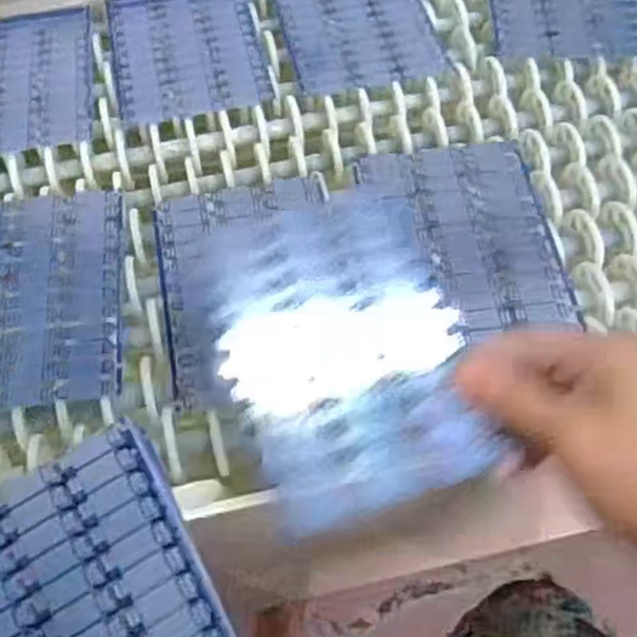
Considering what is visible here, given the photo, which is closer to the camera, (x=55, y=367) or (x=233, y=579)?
(x=55, y=367)

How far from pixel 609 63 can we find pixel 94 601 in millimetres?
477

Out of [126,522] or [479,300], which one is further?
[479,300]

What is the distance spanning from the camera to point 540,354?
0.352 meters

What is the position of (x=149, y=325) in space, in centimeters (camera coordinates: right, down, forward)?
(-9.7, 0.4, 44.4)

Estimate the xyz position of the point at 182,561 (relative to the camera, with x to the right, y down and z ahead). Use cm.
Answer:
(-5.8, 10.3, 33.6)

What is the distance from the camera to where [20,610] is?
1.087ft

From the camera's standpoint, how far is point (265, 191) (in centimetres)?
49.1

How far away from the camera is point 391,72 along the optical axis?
54.4cm

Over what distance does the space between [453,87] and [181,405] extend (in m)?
0.303

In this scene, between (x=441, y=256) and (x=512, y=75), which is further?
(x=512, y=75)

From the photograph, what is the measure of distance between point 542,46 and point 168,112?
26.9 centimetres

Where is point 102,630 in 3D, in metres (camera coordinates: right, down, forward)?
(-0.090, 0.130, 0.329)

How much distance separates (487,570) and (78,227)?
1.020 m

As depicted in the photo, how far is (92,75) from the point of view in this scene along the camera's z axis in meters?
0.542

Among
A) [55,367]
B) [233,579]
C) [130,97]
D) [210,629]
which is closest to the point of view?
[210,629]

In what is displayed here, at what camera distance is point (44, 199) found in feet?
1.597

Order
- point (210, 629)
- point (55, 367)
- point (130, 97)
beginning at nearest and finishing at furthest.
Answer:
point (210, 629) < point (55, 367) < point (130, 97)

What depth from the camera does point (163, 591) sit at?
1.089 ft

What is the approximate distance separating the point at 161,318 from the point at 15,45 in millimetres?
270

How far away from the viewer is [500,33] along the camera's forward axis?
0.565 m

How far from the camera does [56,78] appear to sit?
54.2 cm

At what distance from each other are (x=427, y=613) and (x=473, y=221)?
961 millimetres
